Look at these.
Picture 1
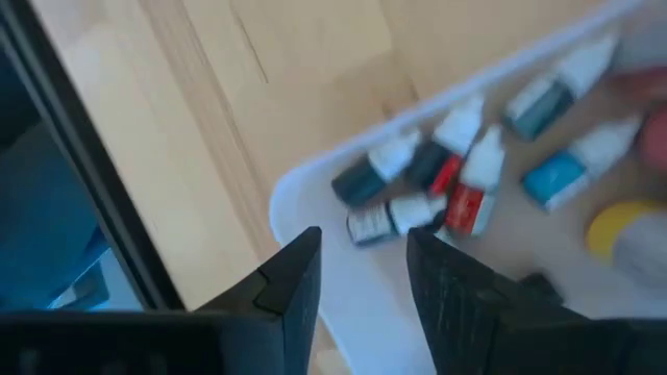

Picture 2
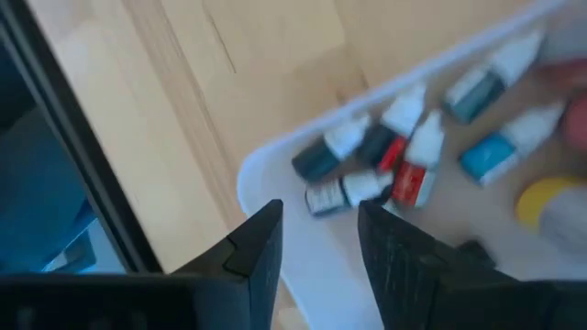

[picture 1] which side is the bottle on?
right

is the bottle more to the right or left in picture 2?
right

